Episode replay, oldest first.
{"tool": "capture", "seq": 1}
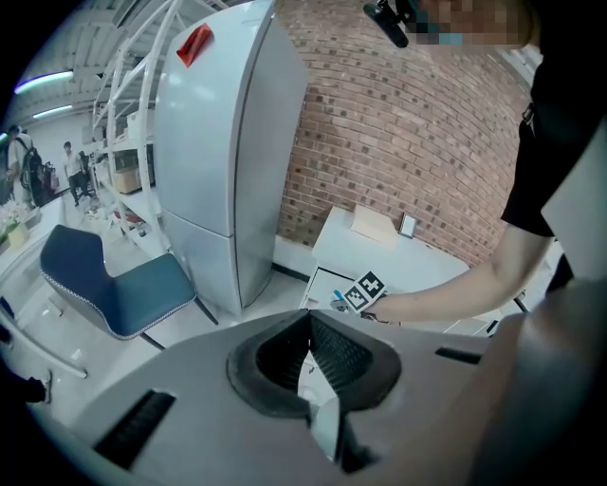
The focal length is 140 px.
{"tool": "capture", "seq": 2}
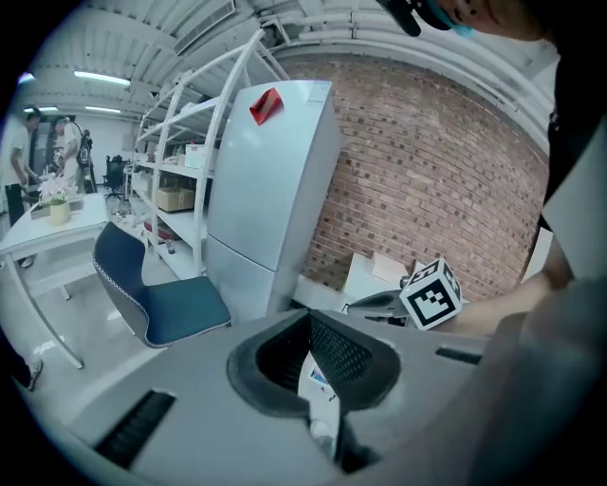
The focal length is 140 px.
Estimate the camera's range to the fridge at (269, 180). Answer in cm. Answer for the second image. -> 55.6 cm.
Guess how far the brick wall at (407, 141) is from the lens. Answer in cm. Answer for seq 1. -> 65.4 cm.
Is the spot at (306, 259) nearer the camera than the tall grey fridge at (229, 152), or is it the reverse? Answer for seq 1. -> The tall grey fridge at (229, 152).
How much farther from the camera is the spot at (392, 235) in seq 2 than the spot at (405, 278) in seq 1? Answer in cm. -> 48.8 cm.
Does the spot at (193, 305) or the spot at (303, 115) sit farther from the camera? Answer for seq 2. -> The spot at (193, 305).
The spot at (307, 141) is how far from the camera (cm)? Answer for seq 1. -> 80.1 cm.
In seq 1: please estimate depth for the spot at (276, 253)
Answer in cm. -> 124.5 cm.
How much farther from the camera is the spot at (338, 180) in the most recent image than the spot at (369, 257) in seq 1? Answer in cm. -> 49.2 cm.
